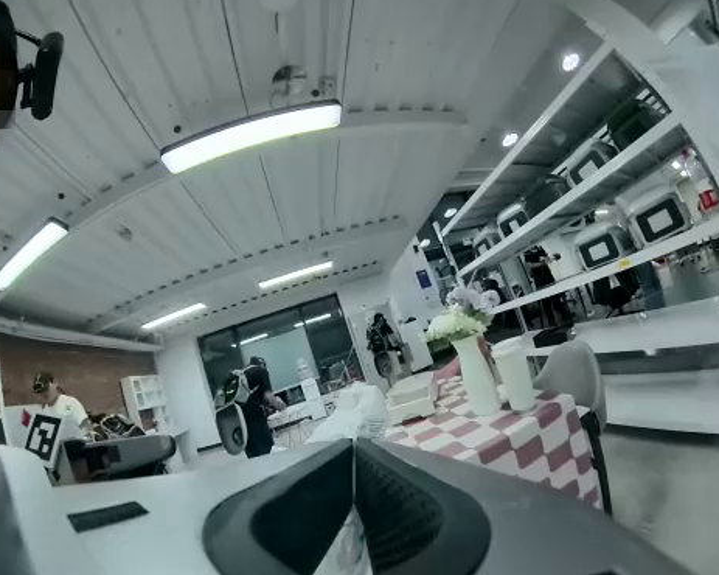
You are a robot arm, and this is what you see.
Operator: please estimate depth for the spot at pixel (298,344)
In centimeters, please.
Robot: That's 507.2 centimeters.
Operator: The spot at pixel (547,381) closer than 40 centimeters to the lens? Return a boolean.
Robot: False
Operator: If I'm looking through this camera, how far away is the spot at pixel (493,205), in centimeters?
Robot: Around 197.7 centimeters.
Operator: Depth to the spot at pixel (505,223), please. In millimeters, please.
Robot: Close to 1700 millimeters.
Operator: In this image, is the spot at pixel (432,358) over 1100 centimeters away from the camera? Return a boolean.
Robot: False
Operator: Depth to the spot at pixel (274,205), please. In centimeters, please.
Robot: It's 265.8 centimeters away.
